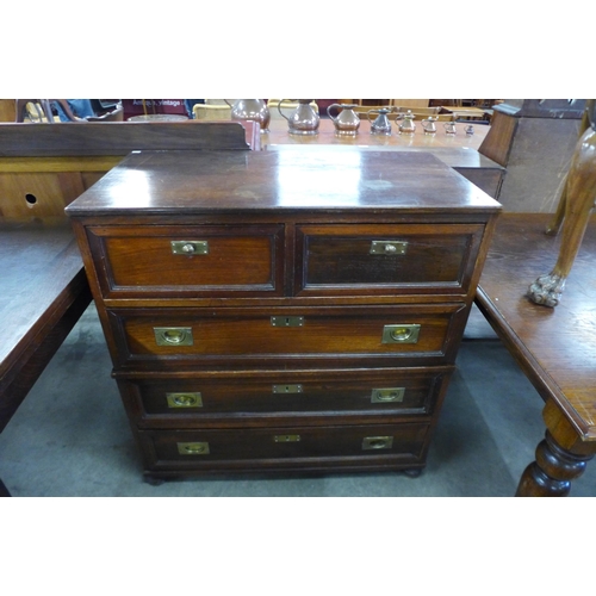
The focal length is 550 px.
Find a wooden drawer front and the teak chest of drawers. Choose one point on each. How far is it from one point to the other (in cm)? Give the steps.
Wooden drawer front: pixel (284, 342), depth ≈ 135.1 cm
Teak chest of drawers: pixel (281, 303), depth ≈ 126.4 cm
Gap across the image ≈ 9.7 cm
Depth gap = 135.1 − 126.4 = 8.7 cm
Straight-line distance = √(gap across the image² + depth gap²) = √(9.7² + 8.7²) = 13.0 cm
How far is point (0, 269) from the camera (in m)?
1.30
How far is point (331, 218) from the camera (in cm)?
115.1
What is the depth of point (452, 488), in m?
1.67
